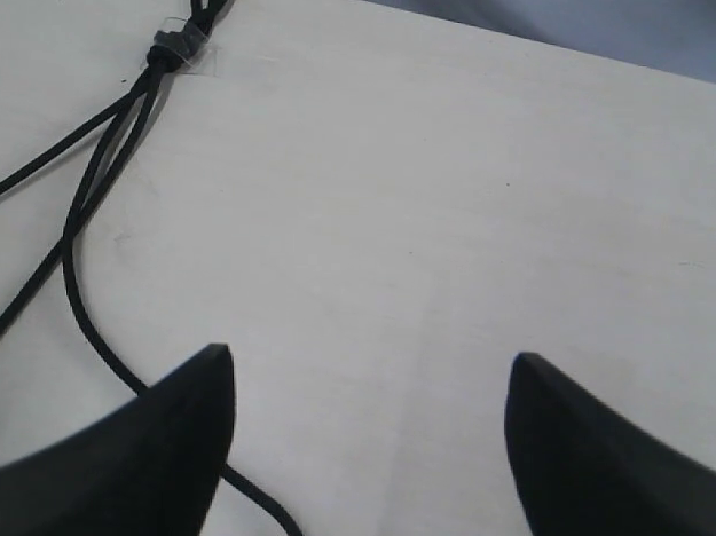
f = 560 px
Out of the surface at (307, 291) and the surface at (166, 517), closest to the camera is the surface at (166, 517).
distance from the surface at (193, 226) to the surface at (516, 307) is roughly 0.22 metres
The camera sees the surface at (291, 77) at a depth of 0.43 metres.
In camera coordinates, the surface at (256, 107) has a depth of 0.42 metres.
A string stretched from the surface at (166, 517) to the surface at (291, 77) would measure 0.39 metres.
